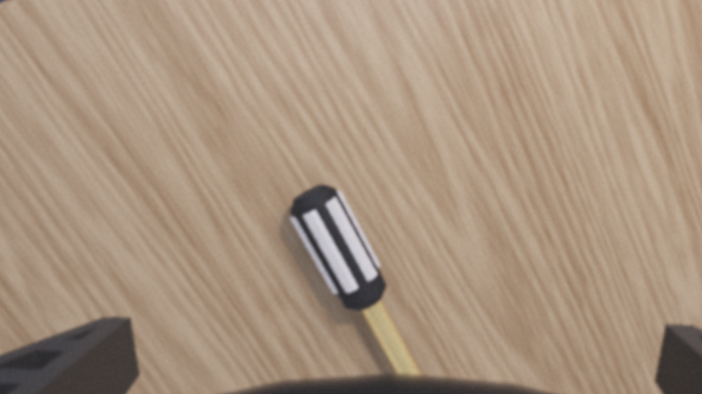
Operator: At what distance from the camera does the screwdriver seen at column 348, row 265 appear?
Robot: About 0.183 m
Operator: depth from camera for the spot at column 70, row 239
Robot: About 0.187 m
Operator: What is the depth value of the spot at column 689, row 177?
Robot: About 0.218 m
Operator: Is the spot at column 251, row 308 nearer than 0.08 m to the camera or not? (yes/no)
Robot: No
